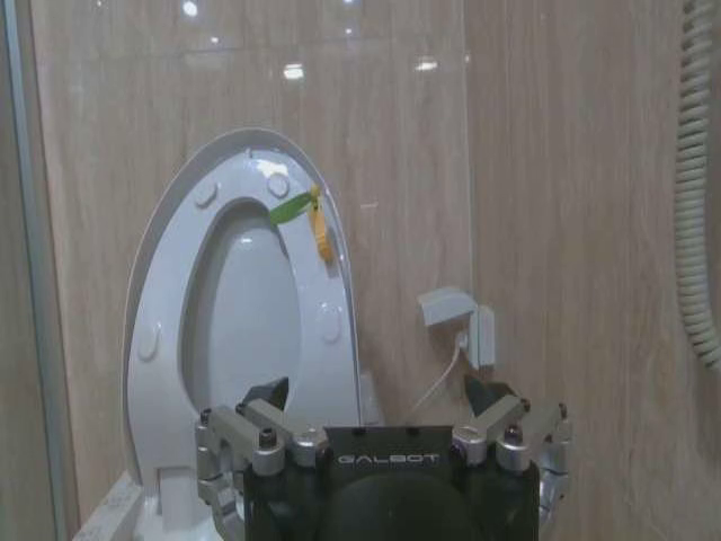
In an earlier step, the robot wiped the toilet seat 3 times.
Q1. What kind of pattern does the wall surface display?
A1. The wall displays a light brown, streaked pattern resembling wood grain.

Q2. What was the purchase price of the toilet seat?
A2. The price cannot be determined from the photo.

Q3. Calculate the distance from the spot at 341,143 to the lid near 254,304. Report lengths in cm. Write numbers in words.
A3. Forty-two centimetres

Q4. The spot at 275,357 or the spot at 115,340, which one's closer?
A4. The spot at 275,357

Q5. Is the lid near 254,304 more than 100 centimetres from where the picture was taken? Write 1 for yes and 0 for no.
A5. 0

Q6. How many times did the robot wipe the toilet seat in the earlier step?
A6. 3 times.

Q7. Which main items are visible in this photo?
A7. A toilet, a robotic gripper, a wall outlet with a cover, a coiled hose or cord, and a green and yellow item.

